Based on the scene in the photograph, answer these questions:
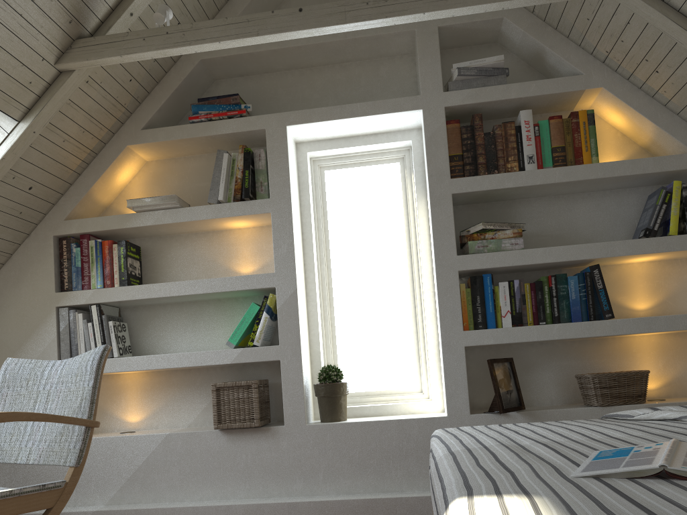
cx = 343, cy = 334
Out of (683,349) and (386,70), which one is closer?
(683,349)

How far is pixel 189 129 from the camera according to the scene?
2.68 m

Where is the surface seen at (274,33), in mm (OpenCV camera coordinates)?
(-246, -1064, 2089)

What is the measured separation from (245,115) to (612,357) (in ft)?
6.40

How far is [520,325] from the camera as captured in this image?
8.16 feet

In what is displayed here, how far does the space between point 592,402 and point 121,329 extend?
2.11 metres

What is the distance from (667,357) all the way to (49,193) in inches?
111

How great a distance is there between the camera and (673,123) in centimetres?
242

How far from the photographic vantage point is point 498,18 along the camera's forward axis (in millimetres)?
2534

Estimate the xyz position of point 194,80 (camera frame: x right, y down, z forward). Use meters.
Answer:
(-0.70, -1.19, 2.76)

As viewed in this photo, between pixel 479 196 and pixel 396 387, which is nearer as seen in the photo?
pixel 479 196

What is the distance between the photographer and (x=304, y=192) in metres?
2.80

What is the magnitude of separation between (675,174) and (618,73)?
0.48 metres

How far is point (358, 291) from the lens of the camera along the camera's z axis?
2.91 meters

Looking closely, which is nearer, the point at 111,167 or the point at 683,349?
the point at 683,349

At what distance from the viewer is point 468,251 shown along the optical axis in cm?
253

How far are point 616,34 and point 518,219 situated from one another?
2.61 ft

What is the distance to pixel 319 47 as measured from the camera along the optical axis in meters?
2.66

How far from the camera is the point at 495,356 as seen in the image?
2652 millimetres

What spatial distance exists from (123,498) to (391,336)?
1.43m

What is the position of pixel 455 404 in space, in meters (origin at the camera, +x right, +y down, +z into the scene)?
(0.47, 0.29, 2.46)
